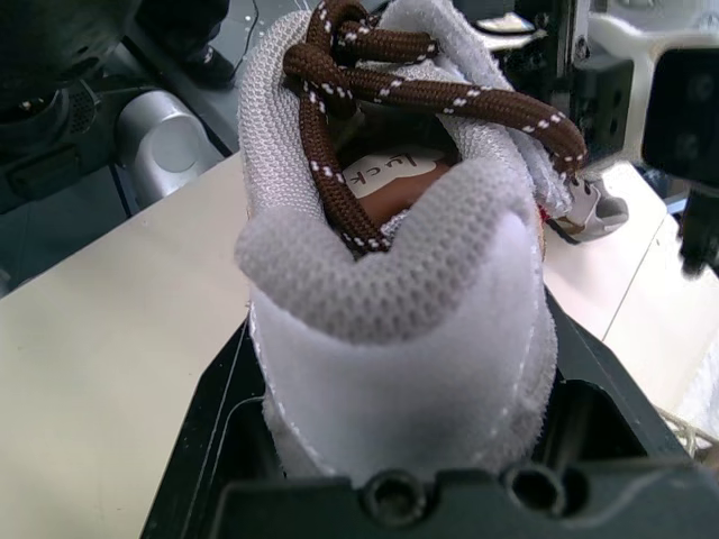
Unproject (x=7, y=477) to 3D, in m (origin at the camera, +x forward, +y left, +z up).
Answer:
(0.237, 0.197, -0.114)

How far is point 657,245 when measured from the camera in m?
0.595

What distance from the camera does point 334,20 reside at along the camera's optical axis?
0.077 metres

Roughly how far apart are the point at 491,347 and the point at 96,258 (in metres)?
0.299

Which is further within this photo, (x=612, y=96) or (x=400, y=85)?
(x=612, y=96)

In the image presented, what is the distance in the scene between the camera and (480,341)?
61mm

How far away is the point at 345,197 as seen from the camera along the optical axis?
66 mm

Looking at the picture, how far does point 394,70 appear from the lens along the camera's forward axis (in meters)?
0.076

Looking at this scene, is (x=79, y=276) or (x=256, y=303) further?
(x=79, y=276)

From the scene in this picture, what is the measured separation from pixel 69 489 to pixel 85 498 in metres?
0.011

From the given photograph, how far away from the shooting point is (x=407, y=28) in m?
0.078

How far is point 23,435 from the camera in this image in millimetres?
244

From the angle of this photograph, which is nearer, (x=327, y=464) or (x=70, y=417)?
(x=327, y=464)

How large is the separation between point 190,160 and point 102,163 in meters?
0.094

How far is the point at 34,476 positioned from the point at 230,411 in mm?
262

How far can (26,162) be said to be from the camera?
12.80 inches

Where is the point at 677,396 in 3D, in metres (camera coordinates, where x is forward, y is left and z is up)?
(0.522, -0.378, -0.153)
